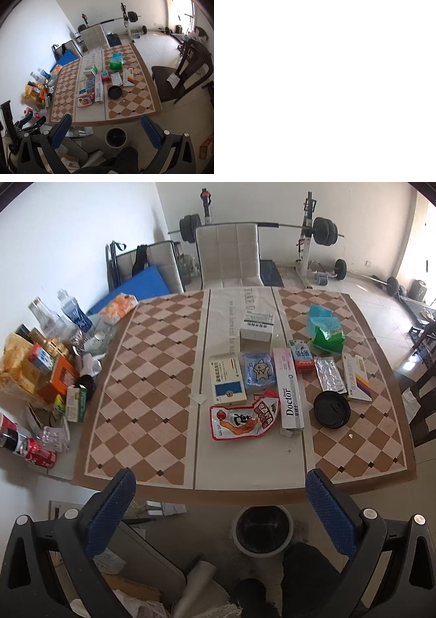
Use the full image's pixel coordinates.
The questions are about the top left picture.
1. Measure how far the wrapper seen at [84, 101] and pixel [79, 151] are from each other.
The estimated distance from pixel [79, 151] to the wrapper seen at [84, 101] is 22.7 inches.
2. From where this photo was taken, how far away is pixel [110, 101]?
The camera's distance to pixel [110, 101] comes out to 19.9 inches.
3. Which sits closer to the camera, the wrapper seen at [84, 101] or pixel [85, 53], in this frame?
In this photo, of the wrapper seen at [84, 101] and pixel [85, 53], the one closer to the camera is the wrapper seen at [84, 101].
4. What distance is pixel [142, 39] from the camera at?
Looking through the camera, pixel [142, 39] is about 68.6 inches away.
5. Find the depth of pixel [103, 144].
Relative to the camera, pixel [103, 144] sits at a depth of 40.0 inches.
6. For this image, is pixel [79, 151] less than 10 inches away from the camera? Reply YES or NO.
NO
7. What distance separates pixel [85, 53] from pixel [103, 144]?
The distance separating pixel [85, 53] and pixel [103, 144] is roughly 84.1 inches.
